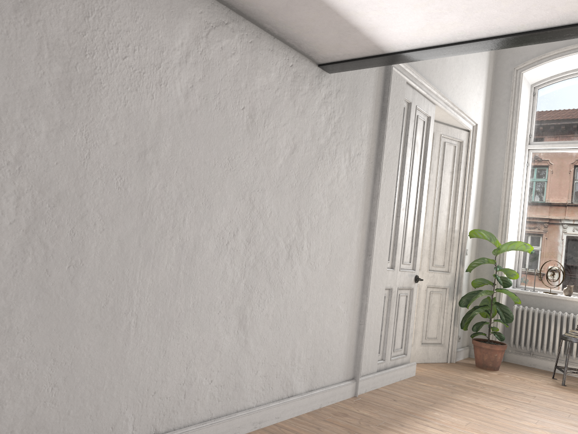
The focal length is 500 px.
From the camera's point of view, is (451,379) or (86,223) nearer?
(86,223)

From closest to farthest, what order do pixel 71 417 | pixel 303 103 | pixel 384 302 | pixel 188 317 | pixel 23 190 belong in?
1. pixel 23 190
2. pixel 71 417
3. pixel 188 317
4. pixel 303 103
5. pixel 384 302

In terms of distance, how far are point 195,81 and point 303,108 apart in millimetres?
976

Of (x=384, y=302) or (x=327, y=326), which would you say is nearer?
(x=327, y=326)

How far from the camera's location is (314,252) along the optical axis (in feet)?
11.9

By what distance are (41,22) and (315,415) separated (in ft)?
9.65

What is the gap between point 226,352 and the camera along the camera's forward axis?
295 centimetres

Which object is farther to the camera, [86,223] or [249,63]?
[249,63]

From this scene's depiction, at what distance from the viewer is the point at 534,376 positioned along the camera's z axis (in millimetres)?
5791

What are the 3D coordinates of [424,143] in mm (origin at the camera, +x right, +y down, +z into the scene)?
(1397, -796, 5150)

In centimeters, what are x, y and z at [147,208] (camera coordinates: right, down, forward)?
(-70, -6, 245)

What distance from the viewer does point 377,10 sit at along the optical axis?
2.63 metres

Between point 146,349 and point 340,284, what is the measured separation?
1812 millimetres

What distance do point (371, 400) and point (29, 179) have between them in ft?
10.3

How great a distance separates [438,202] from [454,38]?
326 centimetres

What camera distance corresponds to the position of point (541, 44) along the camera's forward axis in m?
6.39

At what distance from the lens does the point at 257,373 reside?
126 inches

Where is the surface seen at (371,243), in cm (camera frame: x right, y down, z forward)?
(69, 19, 422)

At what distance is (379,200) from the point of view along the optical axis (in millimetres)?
4359

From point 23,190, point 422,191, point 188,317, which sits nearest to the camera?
point 23,190

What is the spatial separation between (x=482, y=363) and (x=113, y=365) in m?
4.76

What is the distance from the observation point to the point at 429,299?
19.2ft

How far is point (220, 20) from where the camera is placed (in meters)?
2.76
